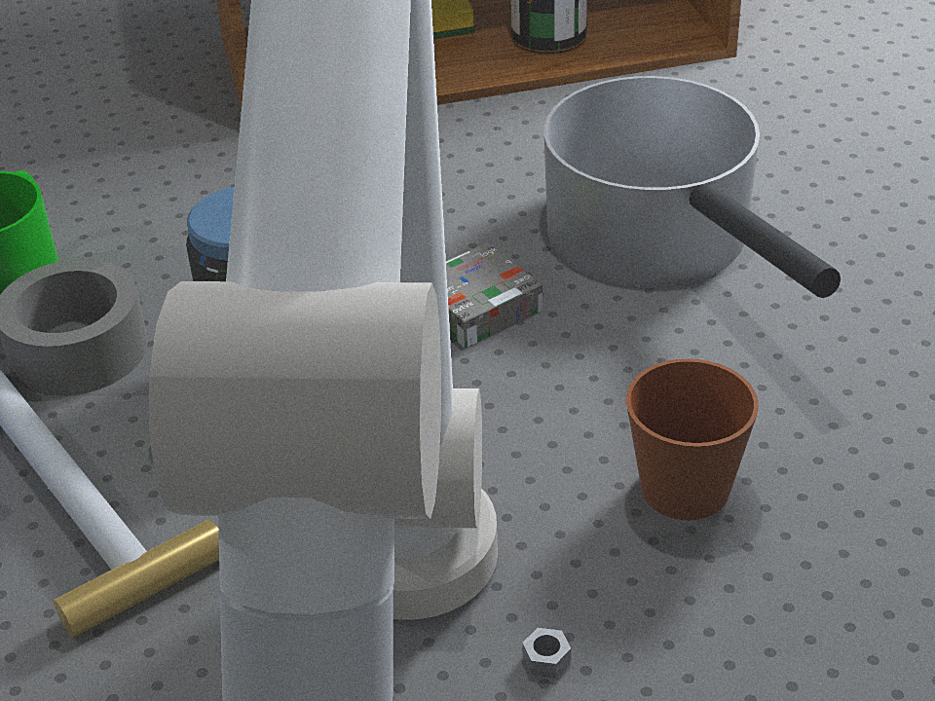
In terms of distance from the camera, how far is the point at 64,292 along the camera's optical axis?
1.19m

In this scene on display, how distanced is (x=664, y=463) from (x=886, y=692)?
0.19 metres

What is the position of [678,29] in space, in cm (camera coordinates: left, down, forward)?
(-20.9, -31.8, 151.3)

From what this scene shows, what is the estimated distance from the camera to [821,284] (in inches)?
40.10

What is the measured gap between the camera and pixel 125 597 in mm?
958

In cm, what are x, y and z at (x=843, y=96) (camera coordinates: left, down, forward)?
(-35.0, -23.6, 142.2)

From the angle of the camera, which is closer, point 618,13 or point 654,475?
point 654,475

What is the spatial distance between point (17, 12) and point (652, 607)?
1025mm

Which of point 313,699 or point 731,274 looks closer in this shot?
point 313,699

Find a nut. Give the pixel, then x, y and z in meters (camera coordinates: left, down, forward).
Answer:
(546,643), at (-0.048, 0.179, 0.933)

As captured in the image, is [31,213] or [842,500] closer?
[842,500]

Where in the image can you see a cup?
[690, 417]

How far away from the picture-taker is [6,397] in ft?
3.60

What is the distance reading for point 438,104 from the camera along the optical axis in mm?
1438

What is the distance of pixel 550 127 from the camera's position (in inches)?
48.66

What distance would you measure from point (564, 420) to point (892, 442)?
9.02 inches

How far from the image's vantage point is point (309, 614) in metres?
0.55

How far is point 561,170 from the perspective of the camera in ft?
3.89

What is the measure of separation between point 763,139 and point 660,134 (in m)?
0.12
